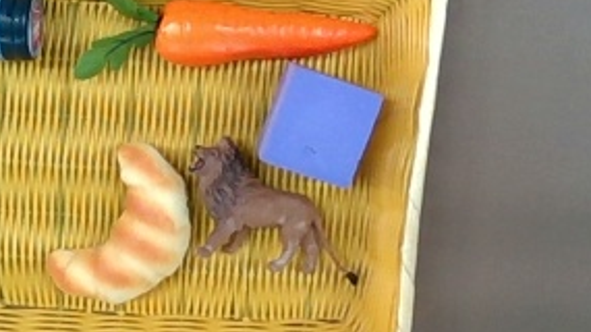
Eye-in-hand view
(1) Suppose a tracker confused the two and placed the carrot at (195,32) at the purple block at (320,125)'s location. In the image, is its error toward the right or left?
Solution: Right
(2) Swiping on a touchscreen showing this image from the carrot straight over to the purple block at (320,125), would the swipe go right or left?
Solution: Right
